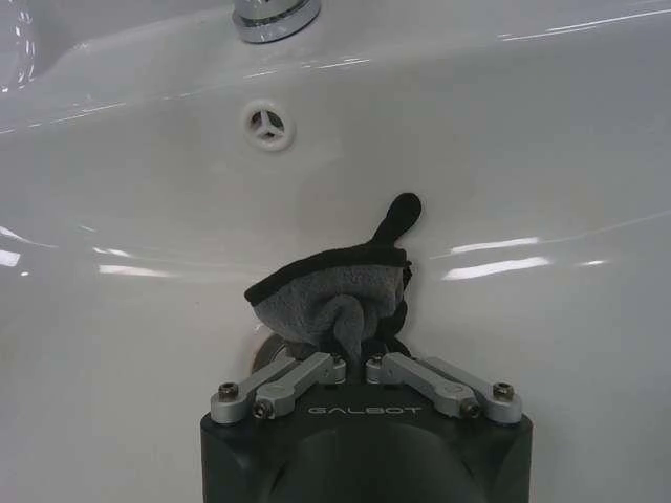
Q: Estimate depth: the point at 369,279. Give it in m. Number only.
A: 0.185
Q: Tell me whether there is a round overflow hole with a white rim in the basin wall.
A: Yes, there is a round overflow hole with a white rim in the basin wall.
Q: Guess how far the point at 259,46 is from the lens. Give it in m. Number only.
A: 0.219
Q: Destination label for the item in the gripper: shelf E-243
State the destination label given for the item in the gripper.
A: The item in the gripper should go to shelf E-243.
Q: farther from camera: the point at 165,101 than the dark grey towel at 329,294?
A: yes
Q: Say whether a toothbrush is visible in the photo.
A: No, there is no toothbrush visible in the photo.
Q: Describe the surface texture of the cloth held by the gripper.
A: The cloth has a soft, fuzzy texture.
